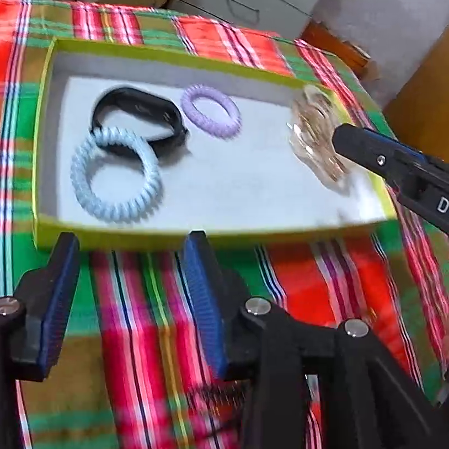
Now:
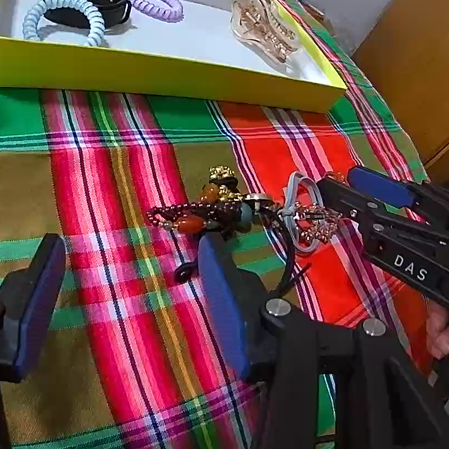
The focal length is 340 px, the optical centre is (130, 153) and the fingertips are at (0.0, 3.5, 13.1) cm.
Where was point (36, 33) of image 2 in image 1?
[84, 178]
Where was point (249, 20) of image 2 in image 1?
[308, 131]
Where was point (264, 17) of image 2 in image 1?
[324, 133]
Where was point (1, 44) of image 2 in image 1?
[49, 228]
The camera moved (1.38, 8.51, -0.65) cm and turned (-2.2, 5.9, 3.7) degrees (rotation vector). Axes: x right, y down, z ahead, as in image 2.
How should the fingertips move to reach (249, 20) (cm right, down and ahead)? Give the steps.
In image 1: (308, 131)
Lens distortion: too large to triangulate
Depth ≈ 28.0 cm
Right of the camera ≈ 10.9 cm
Down from the camera ≈ -12.2 cm
Offset = (right, down, depth) - fingertips = (10.9, -12.2, 28.0) - (0.0, 3.5, 13.1) = (10.9, -15.7, 14.9) cm
Is that point where the fingertips would close? no
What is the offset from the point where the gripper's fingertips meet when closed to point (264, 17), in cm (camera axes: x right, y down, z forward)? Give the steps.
In image 1: (324, 133)
Lens distortion: too large to triangulate
Depth ≈ 26.5 cm
Right of the camera ≈ 11.8 cm
Down from the camera ≈ -11.9 cm
Offset = (right, down, depth) - fingertips = (11.8, -11.9, 26.5) - (0.0, 3.5, 13.1) = (11.8, -15.4, 13.4) cm
Is that point where the fingertips would close? no
